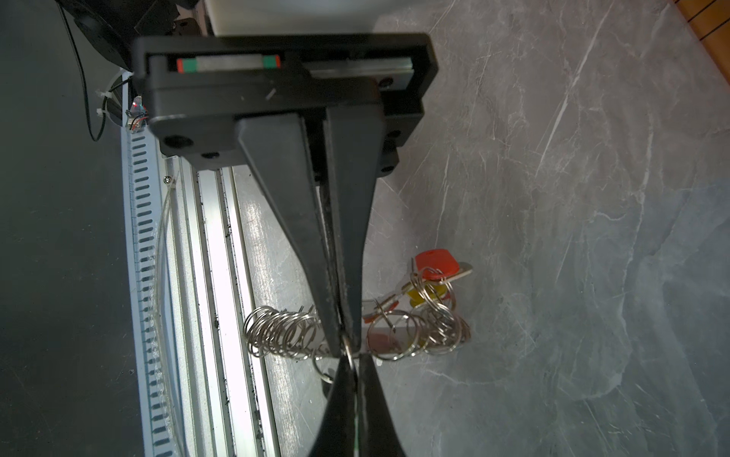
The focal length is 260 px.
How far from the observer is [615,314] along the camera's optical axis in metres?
0.30

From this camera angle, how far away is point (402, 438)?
0.880ft

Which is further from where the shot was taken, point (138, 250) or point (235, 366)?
point (138, 250)

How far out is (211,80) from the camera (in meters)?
0.07

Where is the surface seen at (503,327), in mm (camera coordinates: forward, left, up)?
(293, -168, -114)

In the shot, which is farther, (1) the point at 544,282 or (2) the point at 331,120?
(1) the point at 544,282

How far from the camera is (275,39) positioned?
0.270ft

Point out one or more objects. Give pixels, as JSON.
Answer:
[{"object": "yellow-tagged key", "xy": [429, 294]}, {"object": "red-tagged key", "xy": [436, 263]}, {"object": "rings", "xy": [276, 330]}]

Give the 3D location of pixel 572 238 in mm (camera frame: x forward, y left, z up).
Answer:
(317, -267, -21)

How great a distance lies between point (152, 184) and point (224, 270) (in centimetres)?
14.3

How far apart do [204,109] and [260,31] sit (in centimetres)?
3.2

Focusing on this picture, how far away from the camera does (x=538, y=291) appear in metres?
0.30

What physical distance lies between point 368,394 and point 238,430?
285 mm

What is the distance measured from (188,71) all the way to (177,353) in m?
0.31

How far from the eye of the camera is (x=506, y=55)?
0.38 metres

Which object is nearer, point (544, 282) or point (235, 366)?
point (235, 366)

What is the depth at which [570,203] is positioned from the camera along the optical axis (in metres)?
0.33

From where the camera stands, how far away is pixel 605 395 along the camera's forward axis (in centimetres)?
27.9
